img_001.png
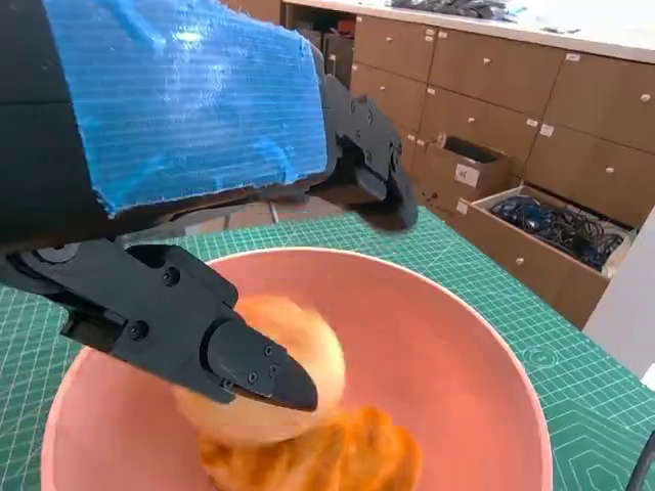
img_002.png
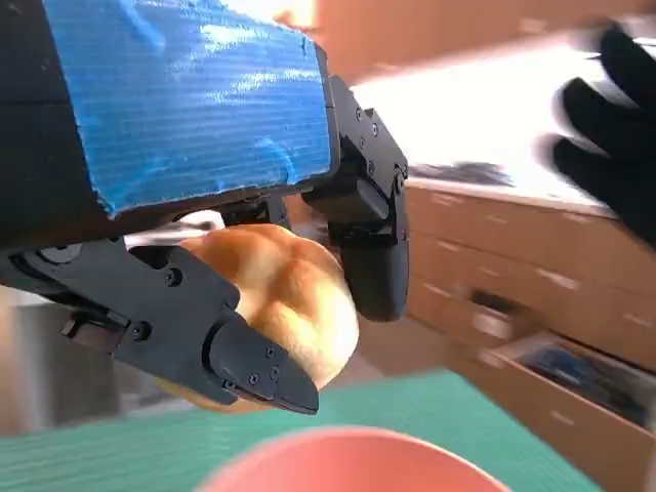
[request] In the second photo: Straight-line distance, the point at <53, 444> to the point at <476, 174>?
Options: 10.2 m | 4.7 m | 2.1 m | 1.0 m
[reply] 2.1 m
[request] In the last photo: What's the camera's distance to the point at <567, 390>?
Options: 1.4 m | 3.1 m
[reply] 1.4 m
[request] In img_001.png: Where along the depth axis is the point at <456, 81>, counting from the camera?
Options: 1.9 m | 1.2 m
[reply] 1.9 m
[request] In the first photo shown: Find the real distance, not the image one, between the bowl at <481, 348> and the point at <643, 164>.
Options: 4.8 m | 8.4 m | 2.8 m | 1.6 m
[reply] 1.6 m
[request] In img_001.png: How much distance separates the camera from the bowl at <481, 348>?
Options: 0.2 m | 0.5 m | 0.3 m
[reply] 0.2 m
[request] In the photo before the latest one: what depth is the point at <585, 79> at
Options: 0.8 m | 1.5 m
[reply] 1.5 m
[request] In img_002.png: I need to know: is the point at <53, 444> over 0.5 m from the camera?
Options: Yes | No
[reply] No
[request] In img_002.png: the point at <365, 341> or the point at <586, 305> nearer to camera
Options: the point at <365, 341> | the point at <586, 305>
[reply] the point at <586, 305>
